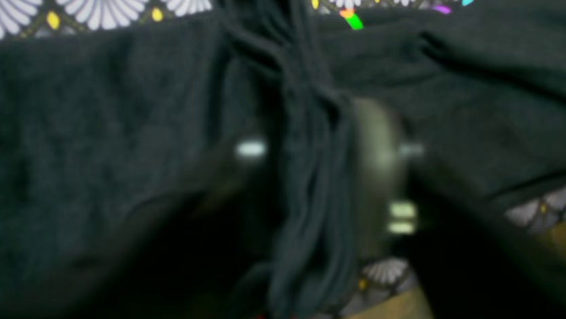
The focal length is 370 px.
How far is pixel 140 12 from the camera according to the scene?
0.167m

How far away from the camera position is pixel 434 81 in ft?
0.613

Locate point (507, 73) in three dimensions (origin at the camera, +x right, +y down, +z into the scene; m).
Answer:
(0.129, -0.049, 0.197)

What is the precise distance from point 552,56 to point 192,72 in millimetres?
205

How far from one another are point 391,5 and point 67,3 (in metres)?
0.159

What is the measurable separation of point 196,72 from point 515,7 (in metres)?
0.195

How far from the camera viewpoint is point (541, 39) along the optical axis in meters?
0.206

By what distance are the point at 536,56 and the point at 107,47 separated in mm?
220

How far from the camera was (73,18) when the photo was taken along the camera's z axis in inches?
6.28

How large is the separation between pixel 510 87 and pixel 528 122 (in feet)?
0.089

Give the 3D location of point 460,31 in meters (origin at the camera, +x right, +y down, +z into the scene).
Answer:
(0.096, -0.069, 0.189)

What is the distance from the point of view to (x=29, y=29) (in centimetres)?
15.5

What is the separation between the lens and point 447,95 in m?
0.188

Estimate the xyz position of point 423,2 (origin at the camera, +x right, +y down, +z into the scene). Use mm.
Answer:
(84, -94, 210)

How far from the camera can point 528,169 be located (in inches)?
8.52

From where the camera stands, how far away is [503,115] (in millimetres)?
207

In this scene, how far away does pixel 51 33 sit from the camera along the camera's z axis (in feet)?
0.519

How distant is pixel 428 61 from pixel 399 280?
0.412ft
